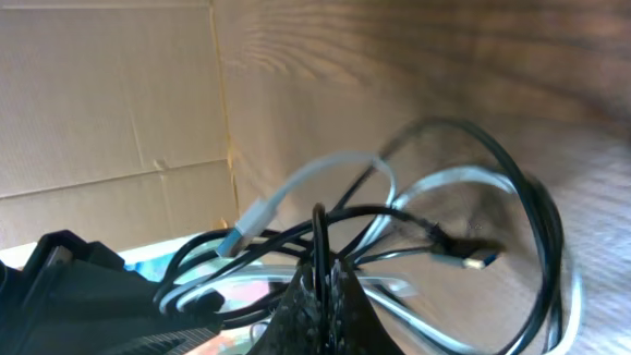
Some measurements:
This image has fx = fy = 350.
<question>distance from camera to pixel (629,163), in centimeters? Number only.</question>
<answer>12.0</answer>
<question>distance from camera to pixel (102,188), in centimeters? Number only.</question>
<answer>82.9</answer>
<question>distance from camera to pixel (445,76), in centimeters? Number only.</question>
<answer>19.0</answer>
<question>distance from camera to pixel (12,240), in centimeters? Number only.</question>
<answer>79.4</answer>
